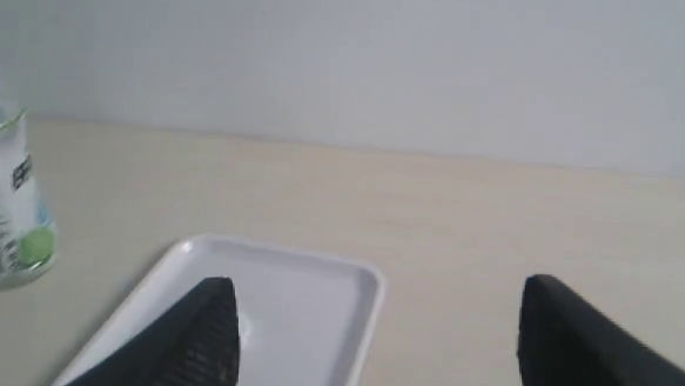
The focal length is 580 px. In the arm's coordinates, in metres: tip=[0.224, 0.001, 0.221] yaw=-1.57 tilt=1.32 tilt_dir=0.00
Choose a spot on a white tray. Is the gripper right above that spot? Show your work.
White tray: at (319, 311)
Where the gripper would land: below the picture
Gap right in the picture ≈ -0.036 m
Gap up in the picture ≈ 0.233 m
Picture right, in the arm's axes = (cos(yaw), sin(yaw)) = (cos(-1.57), sin(-1.57)) = (0.001, -1.000)
Picture up, in the arm's axes = (-sin(yaw), cos(yaw)) = (1.000, 0.001)
Move = gap right × picture right + gap up × picture up = -0.036 × (0.001, -1.000) + 0.233 × (1.000, 0.001) = (0.233, 0.036) m
New position = tip + move = (0.224, 0.001) + (0.233, 0.036) = (0.457, 0.037) m
Length of the move = √(0.233² + 0.036²) = 0.236 m
Lined up (within 0.02 m)? 0.236 ≥ 0.02, so no
